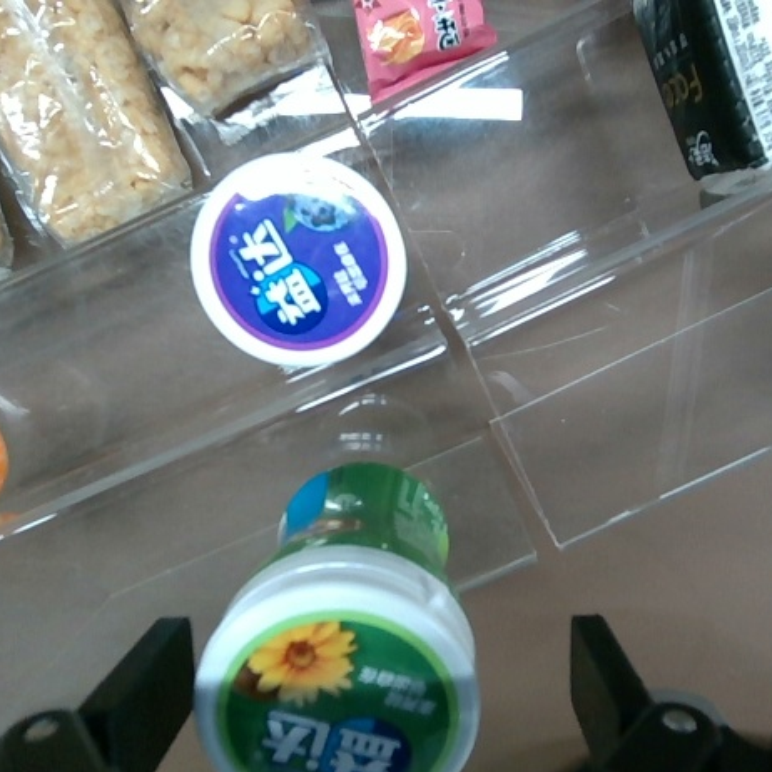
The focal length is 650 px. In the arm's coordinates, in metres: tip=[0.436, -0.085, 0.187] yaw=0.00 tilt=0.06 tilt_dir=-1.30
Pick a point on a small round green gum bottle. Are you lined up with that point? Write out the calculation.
Small round green gum bottle: pixel (340, 685)
Going straight down, the gripper lands at: (388, 623)
Gap right in the picture ≈ -0.006 m
Gap up in the picture ≈ 0.007 m (as if seen from straight overhead; perspective puts the point's pixel below the landing spot)
Picture right, in the arm's axes = (cos(yaw), sin(yaw)) = (cos(0.00), sin(0.00)) = (1.000, 0.000)
Picture up, in the arm's axes = (-sin(yaw), cos(yaw)) = (0.000, 1.000)
Move = gap right * picture right + gap up * picture up = -0.006 * (1.000, 0.000) + 0.007 * (0.000, 1.000) = (-0.006, 0.007) m
New position = tip + move = (0.436, -0.085) + (-0.006, 0.007) = (0.430, -0.078) m
Distance to move = sqrt((-0.006)^2 + 0.007^2) = 0.009 m
Lined up (within 0.02 m)? 0.009 < 0.02, so yes
